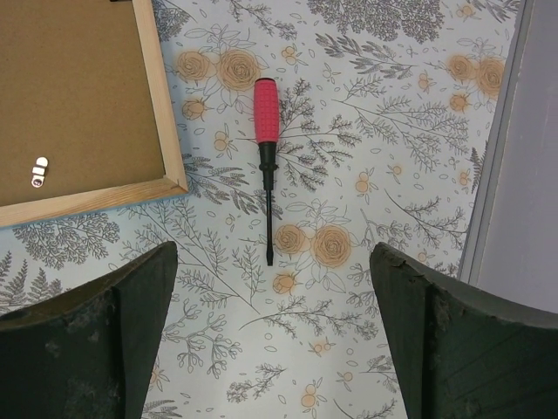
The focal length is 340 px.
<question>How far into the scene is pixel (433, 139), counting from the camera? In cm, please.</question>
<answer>Around 35.1 centimeters.</answer>
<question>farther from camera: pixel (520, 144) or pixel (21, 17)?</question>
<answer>pixel (520, 144)</answer>
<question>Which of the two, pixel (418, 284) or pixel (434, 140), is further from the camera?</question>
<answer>Pixel (434, 140) lies farther out.</answer>
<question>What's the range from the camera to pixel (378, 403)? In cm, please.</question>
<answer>32.0 centimeters from the camera.</answer>
